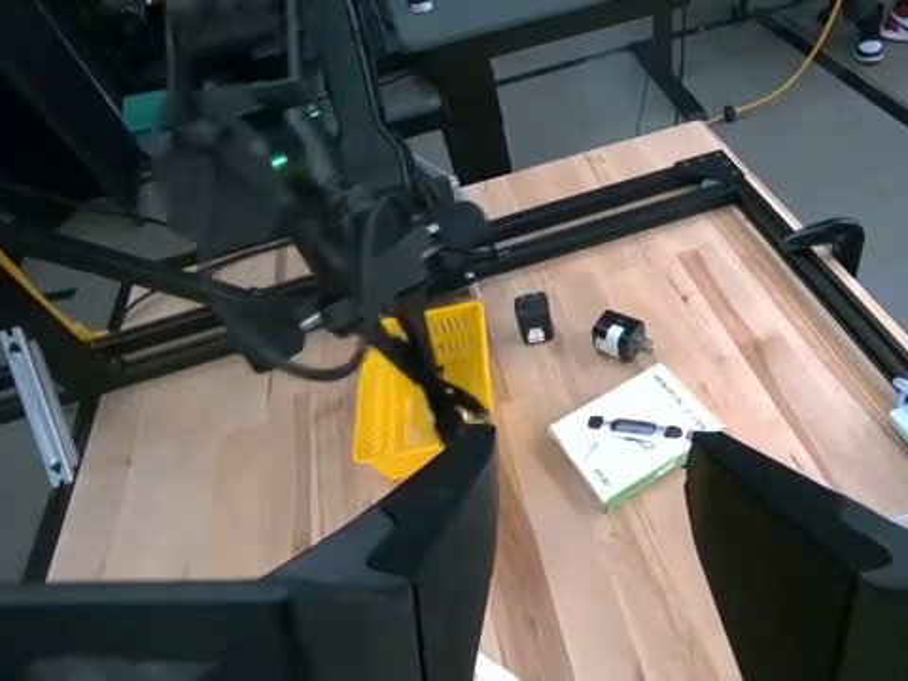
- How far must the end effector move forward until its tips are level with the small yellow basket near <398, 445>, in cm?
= 36.8
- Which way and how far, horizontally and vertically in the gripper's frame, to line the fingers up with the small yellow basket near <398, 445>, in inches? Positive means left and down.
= [5.3, 8.3]
